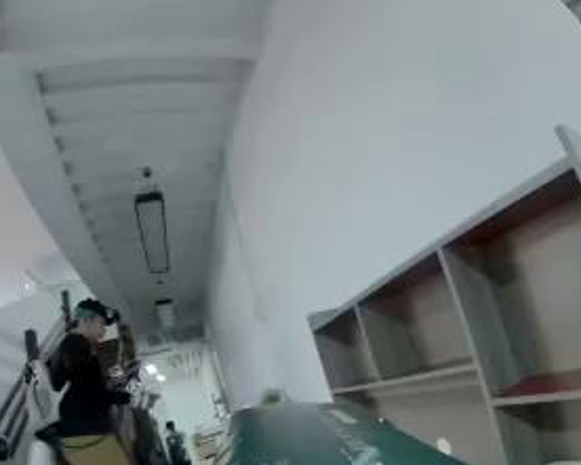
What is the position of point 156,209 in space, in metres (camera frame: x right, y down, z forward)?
(-0.974, -0.199, 2.444)

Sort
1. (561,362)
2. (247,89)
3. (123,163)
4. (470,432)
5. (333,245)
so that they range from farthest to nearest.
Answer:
(123,163)
(247,89)
(333,245)
(470,432)
(561,362)

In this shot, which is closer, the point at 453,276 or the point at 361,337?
the point at 453,276

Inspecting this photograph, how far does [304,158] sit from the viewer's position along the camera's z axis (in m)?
1.33

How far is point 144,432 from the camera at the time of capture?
3458 millimetres

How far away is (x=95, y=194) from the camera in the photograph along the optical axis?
2646 millimetres

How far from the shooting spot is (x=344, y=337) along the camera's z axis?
104.7 centimetres

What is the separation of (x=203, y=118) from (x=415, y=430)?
2.30 metres

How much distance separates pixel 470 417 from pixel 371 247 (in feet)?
1.80

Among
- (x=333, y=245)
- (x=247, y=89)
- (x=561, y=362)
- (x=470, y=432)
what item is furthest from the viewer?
(x=247, y=89)

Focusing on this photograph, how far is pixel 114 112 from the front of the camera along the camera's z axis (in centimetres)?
208.3

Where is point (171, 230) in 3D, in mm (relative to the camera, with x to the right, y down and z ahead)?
(-1207, -57, 3388)

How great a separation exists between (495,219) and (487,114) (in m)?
0.25

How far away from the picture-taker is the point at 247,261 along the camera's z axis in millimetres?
2272

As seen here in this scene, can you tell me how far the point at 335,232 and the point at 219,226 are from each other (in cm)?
210.2

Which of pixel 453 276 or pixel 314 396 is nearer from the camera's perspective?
pixel 453 276

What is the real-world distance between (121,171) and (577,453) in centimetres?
298.0

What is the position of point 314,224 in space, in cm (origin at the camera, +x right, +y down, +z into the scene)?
(9.1, -3.4, 126.7)

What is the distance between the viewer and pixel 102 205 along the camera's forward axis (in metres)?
2.78

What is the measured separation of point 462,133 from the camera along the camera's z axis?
621 millimetres

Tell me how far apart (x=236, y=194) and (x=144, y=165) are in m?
0.81

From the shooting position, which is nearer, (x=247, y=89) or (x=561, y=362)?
(x=561, y=362)

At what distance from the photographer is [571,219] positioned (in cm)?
40.1
